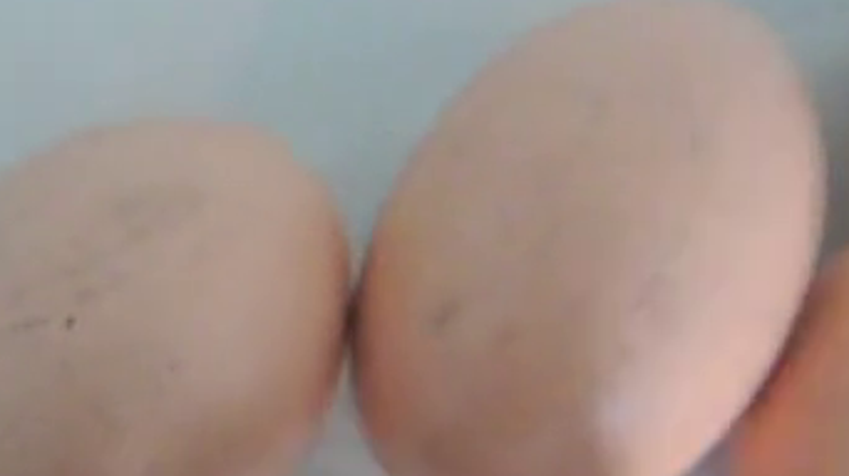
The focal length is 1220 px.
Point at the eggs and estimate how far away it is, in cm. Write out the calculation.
Pixel: (572, 276)
Edges: (411, 166), (771, 365)
Apparent span = √((771 - 411)² + (365 - 166)²) = 411 px
Actual span ≈ 4.1 cm
Depth = focal length × actual span / apparent span = 1220 × 4.1 / 411 = 12.2 cm
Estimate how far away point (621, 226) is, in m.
0.114
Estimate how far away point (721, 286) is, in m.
0.115
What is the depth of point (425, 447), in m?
0.119
